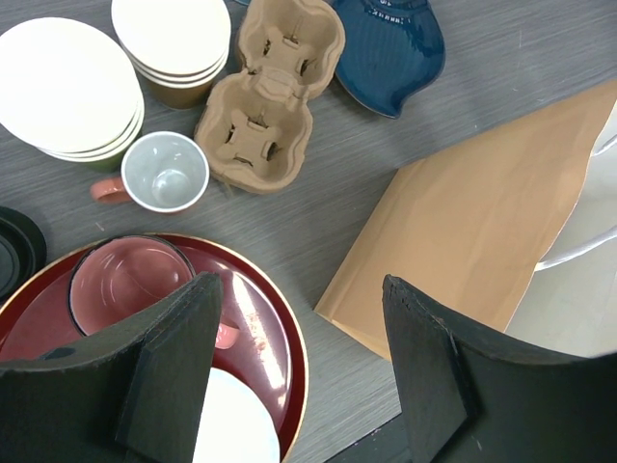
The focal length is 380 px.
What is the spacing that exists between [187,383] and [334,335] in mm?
346

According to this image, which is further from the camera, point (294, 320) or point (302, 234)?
point (302, 234)

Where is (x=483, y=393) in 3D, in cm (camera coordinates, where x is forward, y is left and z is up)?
(6.6, -3.0, -2.8)

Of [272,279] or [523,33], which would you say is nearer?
[272,279]

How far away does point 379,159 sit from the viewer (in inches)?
18.56

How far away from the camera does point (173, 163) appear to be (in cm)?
37.8

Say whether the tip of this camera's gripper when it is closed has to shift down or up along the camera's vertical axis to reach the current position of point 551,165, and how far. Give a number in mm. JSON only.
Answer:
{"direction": "up", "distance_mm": 60}

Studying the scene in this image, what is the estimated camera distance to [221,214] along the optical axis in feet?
1.345

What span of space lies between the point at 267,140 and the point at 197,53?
0.125 m

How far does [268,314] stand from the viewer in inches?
16.08

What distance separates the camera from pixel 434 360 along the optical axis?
9.0 cm

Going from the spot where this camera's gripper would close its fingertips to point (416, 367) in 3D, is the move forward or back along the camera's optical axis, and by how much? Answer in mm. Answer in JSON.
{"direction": "back", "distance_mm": 45}

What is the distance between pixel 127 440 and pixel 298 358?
34.6 centimetres

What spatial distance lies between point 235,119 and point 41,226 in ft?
0.706

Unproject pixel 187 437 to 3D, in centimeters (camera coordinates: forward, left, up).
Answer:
(10.7, 3.5, -5.8)

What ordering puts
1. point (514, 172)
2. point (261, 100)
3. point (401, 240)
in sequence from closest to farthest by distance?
1. point (514, 172)
2. point (401, 240)
3. point (261, 100)

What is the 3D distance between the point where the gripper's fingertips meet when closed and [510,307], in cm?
11.8

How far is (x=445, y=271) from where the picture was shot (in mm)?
260

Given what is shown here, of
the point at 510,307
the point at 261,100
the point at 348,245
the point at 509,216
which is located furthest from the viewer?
the point at 348,245

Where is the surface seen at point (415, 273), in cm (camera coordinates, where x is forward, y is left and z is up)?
(29.3, -8.2, -3.1)

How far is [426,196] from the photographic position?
353 millimetres

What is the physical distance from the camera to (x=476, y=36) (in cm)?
53.2

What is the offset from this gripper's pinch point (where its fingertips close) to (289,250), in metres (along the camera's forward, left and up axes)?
(0.281, 0.019, -0.001)

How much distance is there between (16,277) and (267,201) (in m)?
0.241

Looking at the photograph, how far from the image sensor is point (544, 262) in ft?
0.631

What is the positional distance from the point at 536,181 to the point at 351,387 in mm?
312
